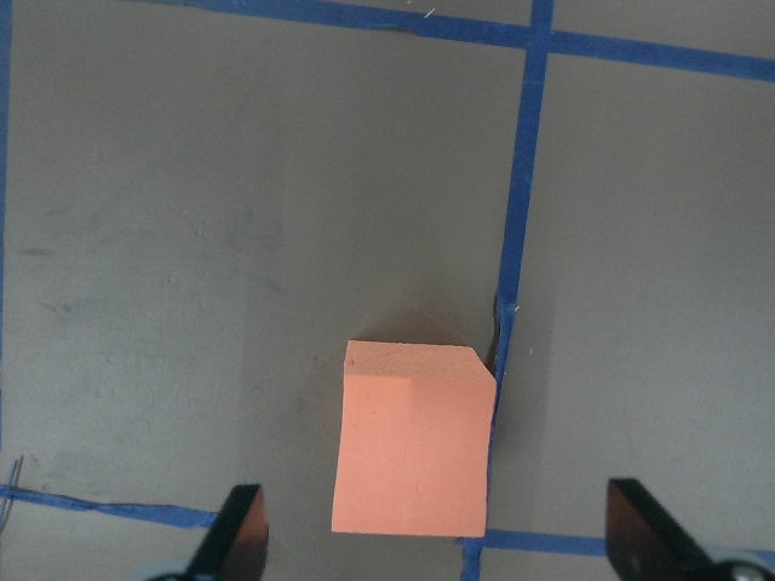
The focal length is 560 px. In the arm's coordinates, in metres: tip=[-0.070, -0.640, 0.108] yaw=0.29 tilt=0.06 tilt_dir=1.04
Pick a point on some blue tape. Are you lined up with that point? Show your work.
Blue tape: at (171, 515)
Spot straight below the gripper: (418, 439)
Offset right in the picture ≈ -0.117 m
Offset up in the picture ≈ -0.055 m
Picture right, in the arm's axes = (cos(yaw), sin(yaw)) = (cos(0.29), sin(0.29)) = (0.958, 0.286)
Picture up, in the arm's axes = (-sin(yaw), cos(yaw)) = (-0.286, 0.958)
Move = offset right * picture right + offset up * picture up = -0.117 * (0.958, 0.286) + (-0.055) * (-0.286, 0.958) = (-0.096, -0.086) m
Target = tip + move = (-0.070, -0.640) + (-0.096, -0.086) = (-0.166, -0.726) m
Distance to move = sqrt((-0.096)^2 + (-0.086)^2) = 0.129 m
Lined up (within 0.02 m)? 0.129 >= 0.02, so no
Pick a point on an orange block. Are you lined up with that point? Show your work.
Orange block: at (418, 400)
Spot straight below the gripper: (418, 439)
Offset right in the picture ≈ 0.000 m
Offset up in the picture ≈ 0.016 m
Picture right, in the arm's axes = (cos(yaw), sin(yaw)) = (cos(0.29), sin(0.29)) = (0.958, 0.286)
Picture up, in the arm's axes = (-sin(yaw), cos(yaw)) = (-0.286, 0.958)
Move = offset right * picture right + offset up * picture up = 0.000 * (0.958, 0.286) + 0.016 * (-0.286, 0.958) = (-0.005, 0.015) m
Target = tip + move = (-0.070, -0.640) + (-0.005, 0.015) = (-0.075, -0.625) m
Distance to move = sqrt((-0.005)^2 + 0.015^2) = 0.016 m
Lined up (within 0.02 m)? 0.016 < 0.02, so yes
